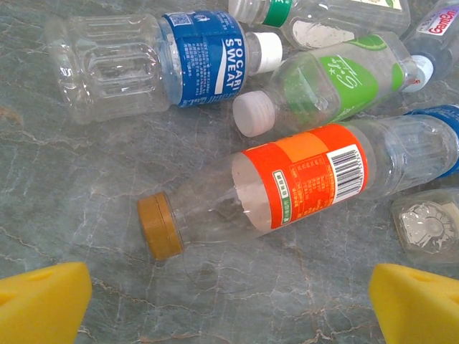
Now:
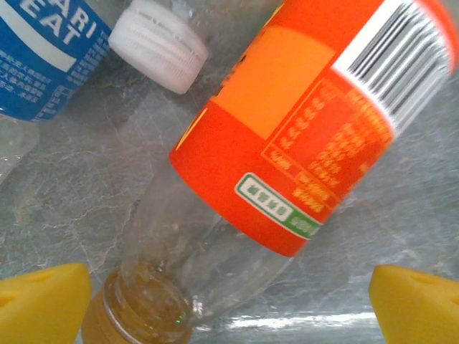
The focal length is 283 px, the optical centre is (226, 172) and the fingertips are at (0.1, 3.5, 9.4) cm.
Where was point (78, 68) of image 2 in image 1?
[217, 96]
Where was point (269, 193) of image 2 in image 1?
[284, 182]
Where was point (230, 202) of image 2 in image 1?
[268, 176]
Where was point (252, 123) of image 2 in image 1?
[290, 155]
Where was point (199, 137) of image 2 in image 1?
[264, 149]
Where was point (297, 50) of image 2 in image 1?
[316, 142]
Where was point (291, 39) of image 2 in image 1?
[315, 139]
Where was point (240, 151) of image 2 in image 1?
[281, 161]
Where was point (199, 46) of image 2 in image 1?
[272, 123]
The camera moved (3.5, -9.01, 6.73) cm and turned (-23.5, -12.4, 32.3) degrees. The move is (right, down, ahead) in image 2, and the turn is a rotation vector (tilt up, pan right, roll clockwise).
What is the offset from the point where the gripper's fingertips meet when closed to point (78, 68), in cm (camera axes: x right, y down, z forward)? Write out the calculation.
Same point in image 1: (217, 96)
Lens distortion: small
With the camera's turn undone = (217, 96) rotated by (23.5, 12.4, -32.3) degrees = (195, -43)
Disparity in x = 195 - 78 = 117 px
Pixels from centre = 195 - 226 = -31 px
Depth = (focal length * move right - pixels from centre * move ahead) / disparity = (283 * 3.5 - (-31) * 6.73) / 117 = (990.5 - (-208.63)) / 117 = 1199.13 / 117 = 10.2 cm
Right of the camera = (x - centre x) * depth / focal length = (78 - 226) * 10.2 / 283 = -5.3 cm
Down from the camera = (y - centre y) * depth / focal length = (68 - 172) * 10.2 / 283 = -3.7 cm
Offset = (right, down, depth) - fingertips = (-5.3, -3.7, 10.2) - (0.1, 3.5, 9.4) = (-5.4, -7.2, 0.8) cm
Would closing now pinch that exact spot? no
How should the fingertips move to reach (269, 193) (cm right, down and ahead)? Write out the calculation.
Same point in image 1: (284, 182)
Lens distortion: small
With the camera's turn undone = (284, 182) rotated by (23.5, 12.4, -32.3) degrees = (318, 4)
Disparity in y = 4 - 193 = -189 px
Pixels from centre = 4 - 172 = -168 px
Depth = (focal length * move down - pixels from centre * move ahead) / disparity = (283 * (-9.01) - (-168) * 6.73) / (-189) = (-2549.83 - (-1130.64)) / (-189) = -1419.19 / (-189) = 7.5 cm
Right of the camera = (x - centre x) * depth / focal length = (269 - 226) * 7.5 / 283 = 1.1 cm
Down from the camera = (y - centre y) * depth / focal length = (193 - 172) * 7.5 / 283 = 0.6 cm
Offset = (right, down, depth) - fingertips = (1.1, 0.6, 7.5) - (0.1, 3.5, 9.4) = (1.0, -2.9, -1.9) cm
Would closing now pinch that exact spot? no
